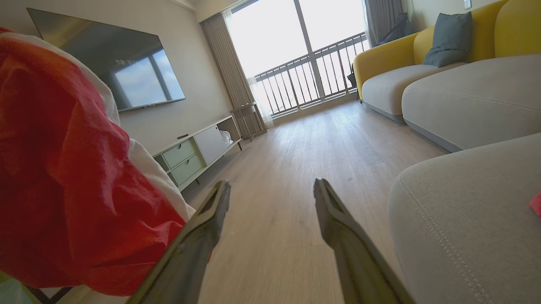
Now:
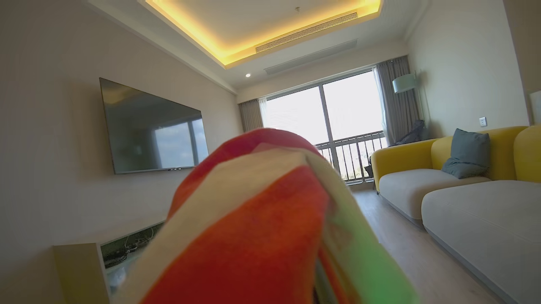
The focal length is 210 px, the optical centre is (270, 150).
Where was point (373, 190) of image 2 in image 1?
[357, 99]
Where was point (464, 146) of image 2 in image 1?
[446, 31]
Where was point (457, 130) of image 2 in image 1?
[440, 15]
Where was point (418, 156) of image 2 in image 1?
[400, 54]
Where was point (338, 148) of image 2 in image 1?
[318, 60]
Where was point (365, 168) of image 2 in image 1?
[348, 77]
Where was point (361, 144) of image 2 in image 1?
[342, 51]
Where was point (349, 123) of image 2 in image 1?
[327, 25]
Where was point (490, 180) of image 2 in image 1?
[468, 63]
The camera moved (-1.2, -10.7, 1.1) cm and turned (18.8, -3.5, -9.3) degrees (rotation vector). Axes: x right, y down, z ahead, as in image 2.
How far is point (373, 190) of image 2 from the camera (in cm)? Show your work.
Match in image 1: (357, 99)
Lens distortion: small
With the camera's turn undone = (357, 99) rotated by (-18.8, 3.5, 9.3) degrees = (373, 184)
Shift in y = 184 - 190 = -6 px, too small to triangulate
Depth: about 309.9 cm
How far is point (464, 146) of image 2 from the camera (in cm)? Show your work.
Match in image 1: (446, 31)
Lens distortion: too large to triangulate
Depth: about 145.2 cm
